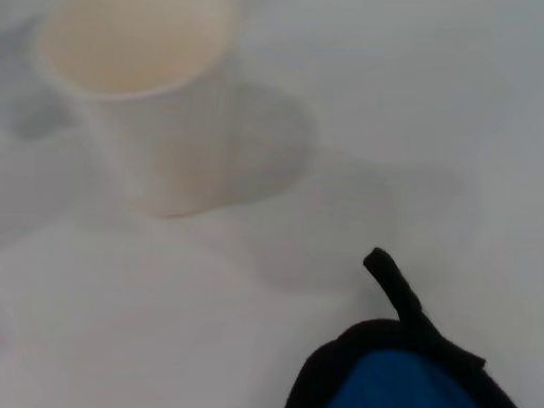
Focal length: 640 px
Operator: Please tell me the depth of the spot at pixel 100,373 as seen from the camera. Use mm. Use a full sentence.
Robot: Along the camera's viewing axis, the spot at pixel 100,373 is 236 mm out.
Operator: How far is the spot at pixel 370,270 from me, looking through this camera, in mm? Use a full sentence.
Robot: The spot at pixel 370,270 lies at roughly 243 mm from the camera.
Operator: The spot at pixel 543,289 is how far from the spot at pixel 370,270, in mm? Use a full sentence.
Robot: The distance of the spot at pixel 370,270 from the spot at pixel 543,289 is about 62 mm.
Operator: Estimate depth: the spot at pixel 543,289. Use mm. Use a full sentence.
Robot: Seen from the camera, the spot at pixel 543,289 lies at a depth of 237 mm.
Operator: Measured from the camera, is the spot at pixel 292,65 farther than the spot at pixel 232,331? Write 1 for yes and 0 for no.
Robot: 1
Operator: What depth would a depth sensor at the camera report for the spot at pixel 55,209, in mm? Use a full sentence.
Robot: From the viewpoint of this photo, the spot at pixel 55,209 is 282 mm away.
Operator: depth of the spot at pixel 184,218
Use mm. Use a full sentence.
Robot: Relative to the camera, the spot at pixel 184,218 sits at a depth of 275 mm.
